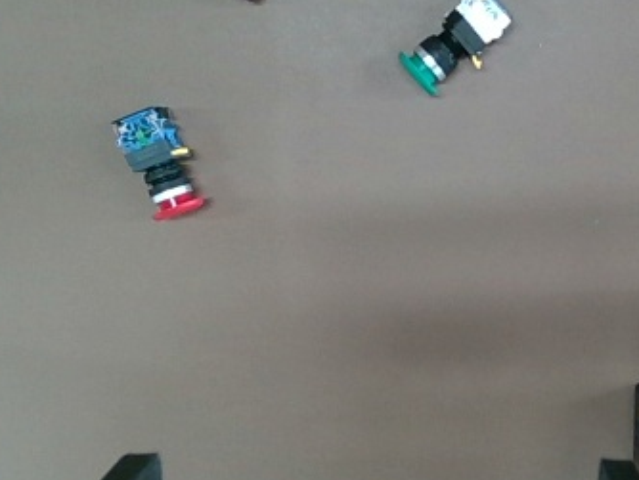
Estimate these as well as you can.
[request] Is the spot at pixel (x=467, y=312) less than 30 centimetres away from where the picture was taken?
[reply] nope
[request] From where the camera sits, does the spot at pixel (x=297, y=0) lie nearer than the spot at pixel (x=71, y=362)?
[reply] yep
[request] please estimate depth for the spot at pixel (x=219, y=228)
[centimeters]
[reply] 58.0 centimetres
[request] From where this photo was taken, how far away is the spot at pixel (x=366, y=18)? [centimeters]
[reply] 52.4 centimetres
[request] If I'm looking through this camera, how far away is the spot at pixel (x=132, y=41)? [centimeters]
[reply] 56.0 centimetres
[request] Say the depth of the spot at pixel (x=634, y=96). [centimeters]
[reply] 49.9 centimetres
